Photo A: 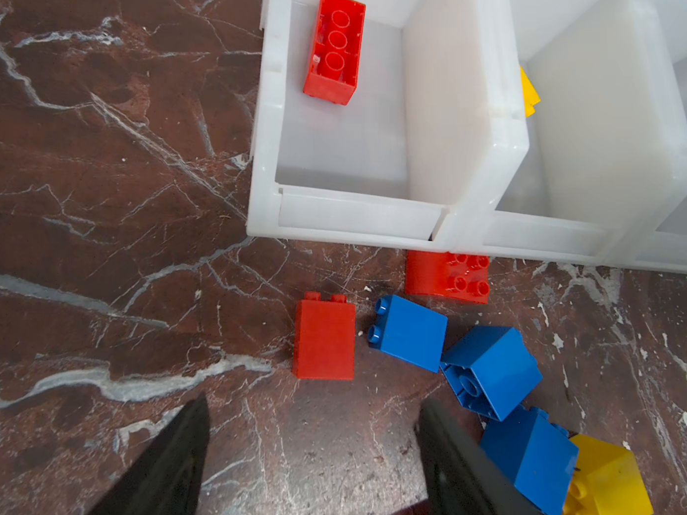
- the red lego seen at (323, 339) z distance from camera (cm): 18.4
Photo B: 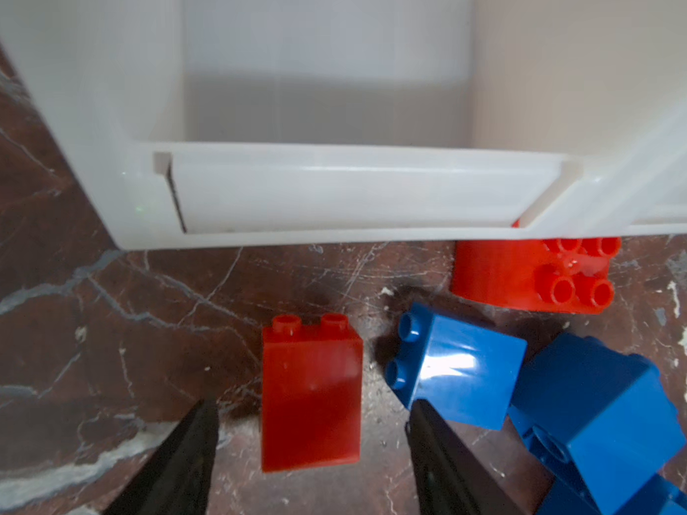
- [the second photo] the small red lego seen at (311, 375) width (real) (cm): 3.2
